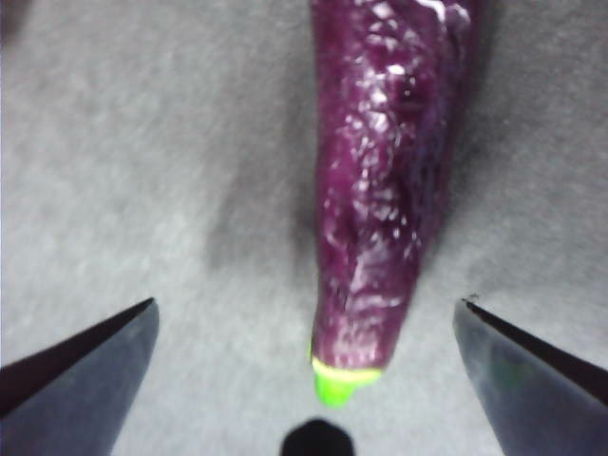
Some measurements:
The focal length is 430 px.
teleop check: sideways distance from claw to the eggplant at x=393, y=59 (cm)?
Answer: 1.7 cm right
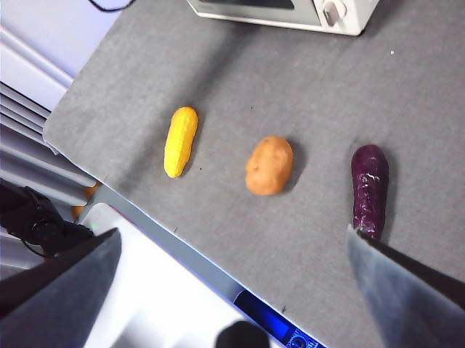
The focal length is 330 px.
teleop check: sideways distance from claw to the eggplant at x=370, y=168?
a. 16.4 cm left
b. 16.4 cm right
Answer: b. 16.4 cm right
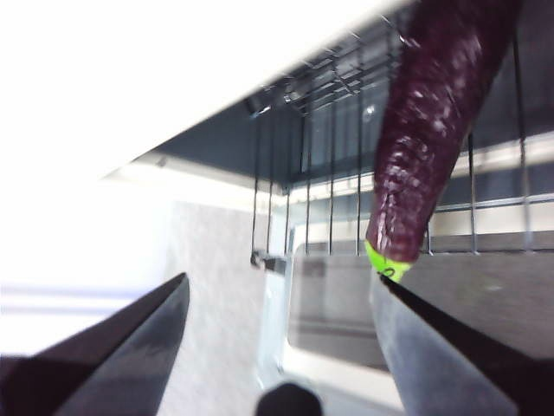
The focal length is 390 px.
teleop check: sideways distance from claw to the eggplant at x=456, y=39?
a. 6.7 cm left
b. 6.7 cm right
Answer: b. 6.7 cm right
